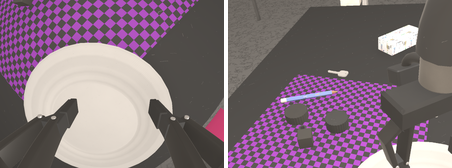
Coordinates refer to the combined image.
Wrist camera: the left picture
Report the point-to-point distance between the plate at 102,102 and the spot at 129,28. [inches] Best guess: 4.4 inches.
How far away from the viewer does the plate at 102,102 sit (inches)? Approximately 6.5 inches.
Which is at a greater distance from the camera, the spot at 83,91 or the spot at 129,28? It would be the spot at 83,91.
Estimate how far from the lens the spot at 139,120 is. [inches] Looks like 6.8 inches.
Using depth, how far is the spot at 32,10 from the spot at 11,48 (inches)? Approximately 3.1 inches.
